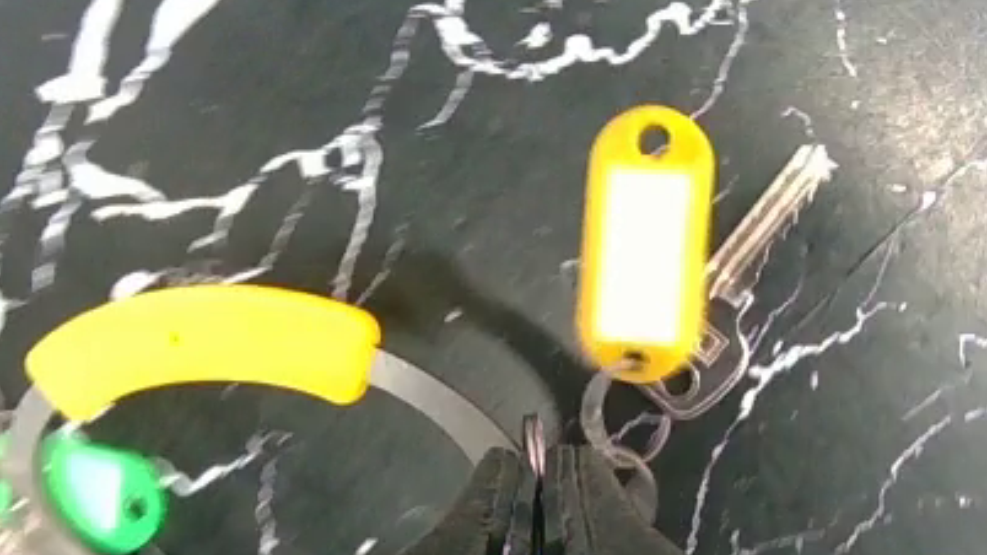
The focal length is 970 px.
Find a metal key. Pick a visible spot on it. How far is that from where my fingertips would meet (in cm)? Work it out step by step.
Where the fingertips would meet: at (511, 449), depth ≈ 14.9 cm
Metal key: at (718, 367), depth ≈ 17.6 cm
Ahead = object depth - fingertip depth = 17.6 - 14.9 = 2.7 cm
Right of the fingertips ≈ 3.6 cm
Down from the fingertips ≈ -1.2 cm
Straight-line distance = √(ahead² + right² + down²) = √(2.7² + 3.6² + (-1.2)²) = 4.7 cm
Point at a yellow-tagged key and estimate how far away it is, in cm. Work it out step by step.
Position in the image: (651, 160)
Opposite edges: (636, 382), (655, 107)
Size in the image = √((655 - 636)² + (382 - 107)²) = 276 px
Physical size ≈ 4.9 cm
Distance from the camera = focal length × physical size / size in the image = 970 × 4.9 / 276 = 17.2 cm
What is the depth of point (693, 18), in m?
0.168
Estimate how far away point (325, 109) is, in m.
0.188
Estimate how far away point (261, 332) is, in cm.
16.4
